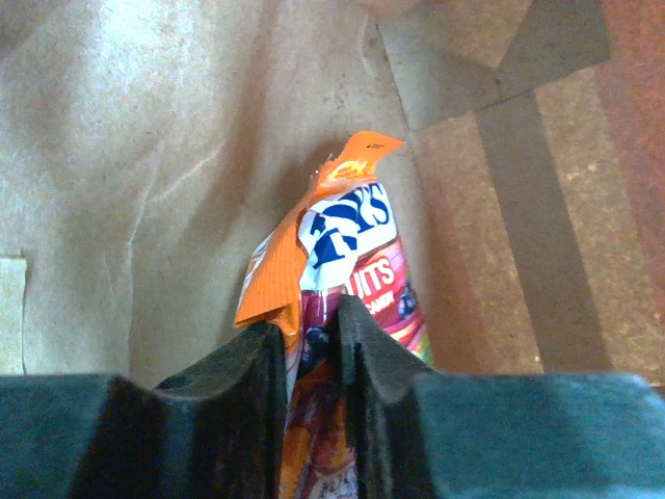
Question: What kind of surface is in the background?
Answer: The background is a brown, cardboard-like surface with creases and strips of tape.

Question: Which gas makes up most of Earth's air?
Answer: Nitrogen

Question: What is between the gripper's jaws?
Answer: A crumpled, shiny candy packet is between the gripper's jaws.

Question: For this image, determine the depth of the spot at pixel (x=79, y=114). Give it in mm.
Answer: About 150 millimeters.

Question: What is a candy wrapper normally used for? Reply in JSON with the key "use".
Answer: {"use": "holding candy and keeping it fresh"}

Question: Taking depth into account, what's the distance between the spot at pixel (x=447, y=102) and the spot at pixel (x=84, y=165) in mm?
Answer: About 195 millimeters.

Question: How far from the orange-and-white packet seen at (x=348, y=244) is the spot at pixel (x=634, y=122) in mm?
Answer: About 169 millimeters.

